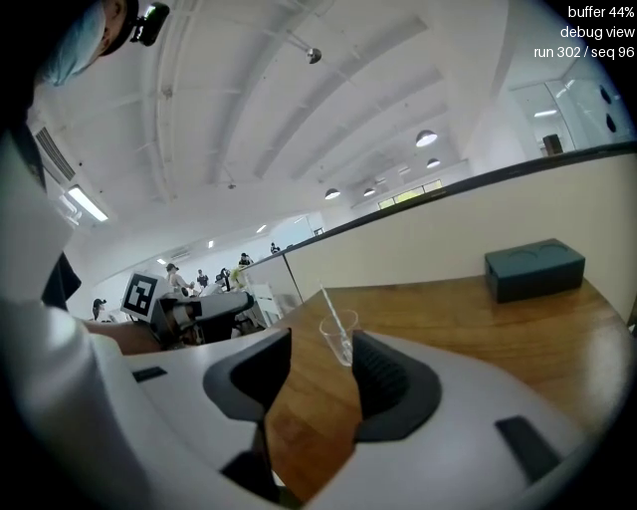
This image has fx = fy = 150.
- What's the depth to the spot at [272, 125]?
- The depth is 2642 mm.
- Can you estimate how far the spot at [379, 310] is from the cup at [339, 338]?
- roughly 232 mm
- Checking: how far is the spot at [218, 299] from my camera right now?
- I'd say 176 mm.
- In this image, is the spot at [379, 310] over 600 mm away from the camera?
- no
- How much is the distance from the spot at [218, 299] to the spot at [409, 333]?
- Best guess: 381 mm.
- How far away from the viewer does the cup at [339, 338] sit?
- 253 mm.
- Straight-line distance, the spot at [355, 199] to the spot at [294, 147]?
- Around 3553 mm.
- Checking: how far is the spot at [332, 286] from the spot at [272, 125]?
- Approximately 3743 mm.
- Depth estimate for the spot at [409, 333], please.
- Looks like 292 mm.
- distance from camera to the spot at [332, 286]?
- Looks like 790 mm.
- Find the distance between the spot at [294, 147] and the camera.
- 3642 mm, roughly.
